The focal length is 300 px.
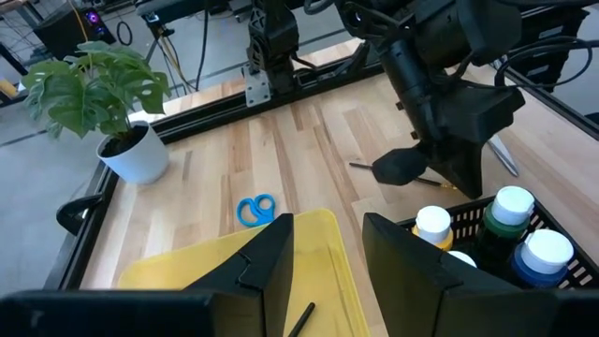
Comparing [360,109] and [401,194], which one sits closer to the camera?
[401,194]

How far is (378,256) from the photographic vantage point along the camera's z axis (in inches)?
3.54

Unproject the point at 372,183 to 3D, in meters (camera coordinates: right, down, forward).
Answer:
(0.099, 0.016, 0.424)

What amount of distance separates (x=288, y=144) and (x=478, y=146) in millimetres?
288

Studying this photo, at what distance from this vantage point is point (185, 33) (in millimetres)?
3376

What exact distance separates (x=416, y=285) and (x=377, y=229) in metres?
0.02

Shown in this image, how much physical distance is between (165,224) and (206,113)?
265mm

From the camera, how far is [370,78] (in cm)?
59.7

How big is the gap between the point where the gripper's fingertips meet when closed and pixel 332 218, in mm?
222

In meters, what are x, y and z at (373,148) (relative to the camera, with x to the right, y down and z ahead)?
(0.111, -0.036, 0.469)

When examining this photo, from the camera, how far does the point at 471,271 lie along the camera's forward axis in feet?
0.21

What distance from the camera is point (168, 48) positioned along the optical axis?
1.08m

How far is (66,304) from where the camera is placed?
0.03 m

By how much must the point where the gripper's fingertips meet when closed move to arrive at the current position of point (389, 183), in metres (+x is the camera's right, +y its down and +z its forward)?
(0.090, -0.006, 0.236)

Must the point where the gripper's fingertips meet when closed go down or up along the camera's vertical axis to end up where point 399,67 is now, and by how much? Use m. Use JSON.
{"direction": "up", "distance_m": 0.133}

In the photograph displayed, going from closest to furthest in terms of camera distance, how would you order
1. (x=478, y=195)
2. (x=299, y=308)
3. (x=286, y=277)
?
(x=286, y=277)
(x=299, y=308)
(x=478, y=195)

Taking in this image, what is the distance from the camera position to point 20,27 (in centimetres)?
349.8

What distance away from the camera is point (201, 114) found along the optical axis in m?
0.64

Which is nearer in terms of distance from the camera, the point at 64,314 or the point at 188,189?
the point at 64,314

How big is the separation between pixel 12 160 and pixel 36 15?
183.7cm

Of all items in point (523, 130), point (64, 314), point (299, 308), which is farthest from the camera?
point (523, 130)

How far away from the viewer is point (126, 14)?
4.26 m

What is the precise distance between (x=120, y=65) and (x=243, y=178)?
24.9 centimetres

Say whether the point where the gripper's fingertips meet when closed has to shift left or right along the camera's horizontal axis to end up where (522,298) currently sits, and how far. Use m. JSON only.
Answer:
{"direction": "right", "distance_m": 0.020}

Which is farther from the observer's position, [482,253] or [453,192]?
[453,192]

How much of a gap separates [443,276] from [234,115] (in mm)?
586

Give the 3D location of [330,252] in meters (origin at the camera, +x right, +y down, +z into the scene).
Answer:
(0.035, 0.098, 0.367)
